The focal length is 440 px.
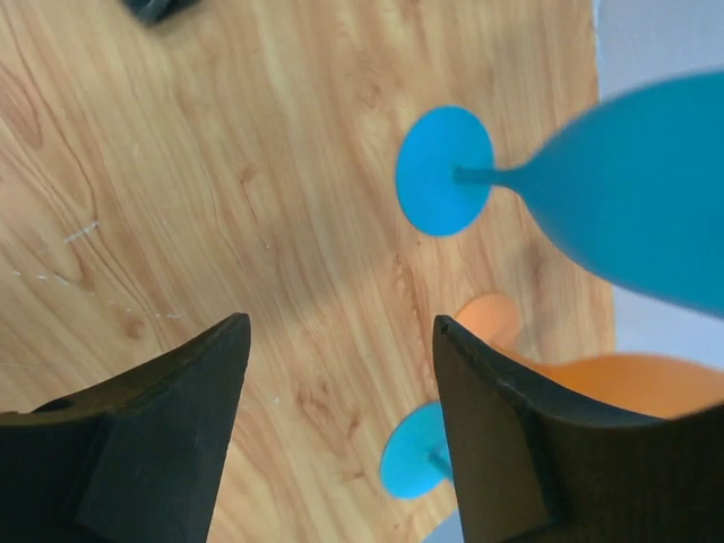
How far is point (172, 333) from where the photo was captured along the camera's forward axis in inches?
7.84

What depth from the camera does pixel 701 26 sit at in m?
0.251

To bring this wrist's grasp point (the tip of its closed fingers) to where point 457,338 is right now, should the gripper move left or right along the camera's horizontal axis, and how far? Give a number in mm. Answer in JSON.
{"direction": "right", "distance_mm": 33}

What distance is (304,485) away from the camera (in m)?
0.260

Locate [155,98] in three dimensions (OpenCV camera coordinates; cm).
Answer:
(-8.1, -6.7, 17.3)

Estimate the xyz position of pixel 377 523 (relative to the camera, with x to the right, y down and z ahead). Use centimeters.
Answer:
(1.3, 17.6, 30.3)

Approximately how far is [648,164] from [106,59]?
19.2 centimetres

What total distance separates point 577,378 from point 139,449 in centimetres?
22.6

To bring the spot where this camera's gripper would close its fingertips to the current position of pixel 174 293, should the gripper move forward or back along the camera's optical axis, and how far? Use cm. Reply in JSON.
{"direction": "forward", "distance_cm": 4.6}

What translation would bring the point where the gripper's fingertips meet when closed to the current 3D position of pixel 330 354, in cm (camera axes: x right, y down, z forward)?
(-0.9, 2.9, 9.8)

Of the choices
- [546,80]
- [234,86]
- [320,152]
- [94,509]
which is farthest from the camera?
[546,80]

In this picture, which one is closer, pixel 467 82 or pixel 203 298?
pixel 203 298

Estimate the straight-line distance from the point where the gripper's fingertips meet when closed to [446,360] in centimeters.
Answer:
3.9

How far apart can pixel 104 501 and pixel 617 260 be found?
159mm

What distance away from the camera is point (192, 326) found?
20.3cm

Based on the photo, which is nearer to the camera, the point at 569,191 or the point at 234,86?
the point at 569,191

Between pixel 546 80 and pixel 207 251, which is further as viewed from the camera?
pixel 546 80

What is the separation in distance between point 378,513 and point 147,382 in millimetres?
265

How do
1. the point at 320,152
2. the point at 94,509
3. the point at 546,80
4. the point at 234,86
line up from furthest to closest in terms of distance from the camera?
the point at 546,80, the point at 320,152, the point at 234,86, the point at 94,509

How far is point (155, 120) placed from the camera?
0.175 m

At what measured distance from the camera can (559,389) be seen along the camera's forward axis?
85 mm

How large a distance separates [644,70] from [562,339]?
208 mm

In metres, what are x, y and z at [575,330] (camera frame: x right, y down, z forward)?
(0.186, 0.053, 0.376)

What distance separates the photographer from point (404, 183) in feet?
0.802

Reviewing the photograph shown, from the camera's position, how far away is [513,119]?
0.277 meters

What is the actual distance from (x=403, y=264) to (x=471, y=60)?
122 mm

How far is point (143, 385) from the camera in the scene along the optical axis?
85 mm
